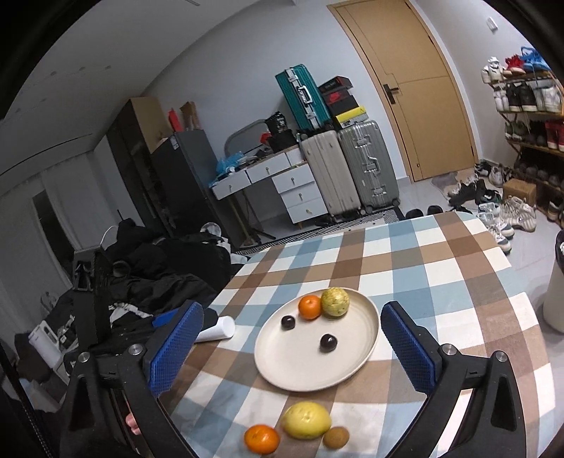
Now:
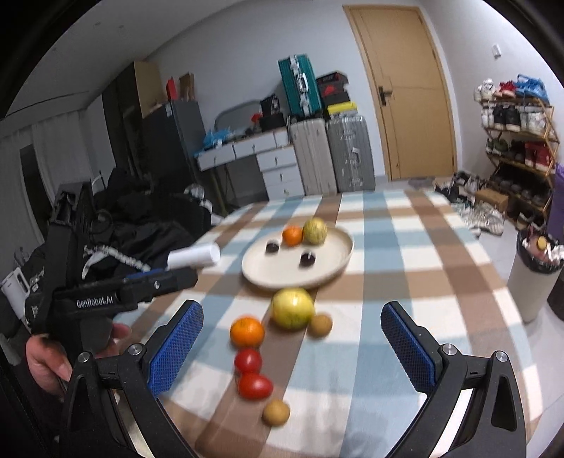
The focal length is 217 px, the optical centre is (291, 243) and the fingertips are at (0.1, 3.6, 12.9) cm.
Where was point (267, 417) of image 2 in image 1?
out of view
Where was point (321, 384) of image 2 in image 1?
out of view
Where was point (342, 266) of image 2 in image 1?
[367, 355]
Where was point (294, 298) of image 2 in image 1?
[307, 416]
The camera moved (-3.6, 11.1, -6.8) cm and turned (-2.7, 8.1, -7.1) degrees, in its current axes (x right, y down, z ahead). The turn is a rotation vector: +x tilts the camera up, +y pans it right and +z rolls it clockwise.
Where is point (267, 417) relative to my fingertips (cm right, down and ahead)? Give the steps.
Match in image 1: out of view, so can't triangulate
Depth ≈ 14.9 cm
Right of the camera ≈ -2.2 cm
Down from the camera ≈ 15.9 cm
From the fingertips = (right, down, depth) − fingertips = (-2.2, 15.9, 14.9) − (0.1, 3.6, 12.9) = (-2.3, 12.3, 2.0) cm
Between the fingers? no
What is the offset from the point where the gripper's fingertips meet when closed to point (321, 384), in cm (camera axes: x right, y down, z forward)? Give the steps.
Match in image 1: out of view, so can't triangulate
Depth ≈ 18.7 cm
Right of the camera ≈ 3.0 cm
Down from the camera ≈ 14.5 cm
From the fingertips = (right, down, depth) − fingertips = (3.0, 14.5, 18.7) − (0.1, 3.6, 12.9) = (2.9, 10.9, 5.8) cm
Between the fingers? no
